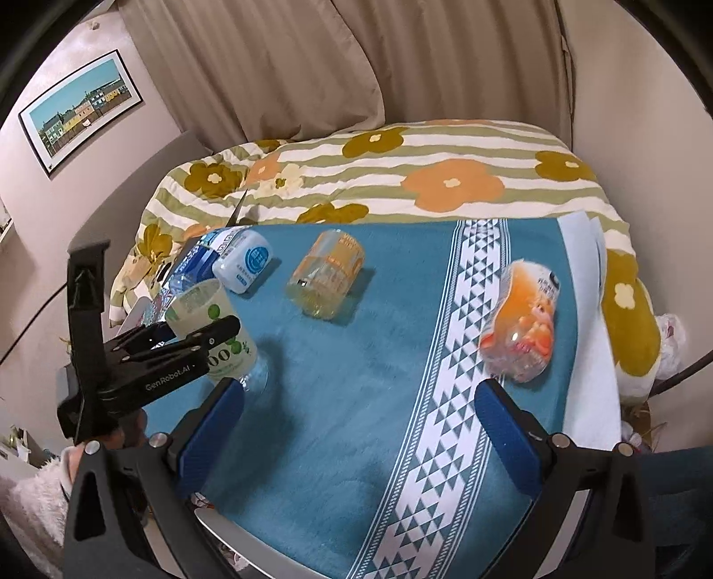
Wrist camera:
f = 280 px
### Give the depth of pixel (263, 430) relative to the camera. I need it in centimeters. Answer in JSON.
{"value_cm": 23.6}

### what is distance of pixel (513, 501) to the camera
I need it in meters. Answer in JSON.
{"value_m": 0.138}

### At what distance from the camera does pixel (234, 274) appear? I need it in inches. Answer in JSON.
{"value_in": 12.9}

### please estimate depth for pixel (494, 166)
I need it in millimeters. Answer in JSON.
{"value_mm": 669}

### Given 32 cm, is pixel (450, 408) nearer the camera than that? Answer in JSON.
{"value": true}

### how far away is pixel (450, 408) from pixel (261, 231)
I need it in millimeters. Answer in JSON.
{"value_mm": 409}

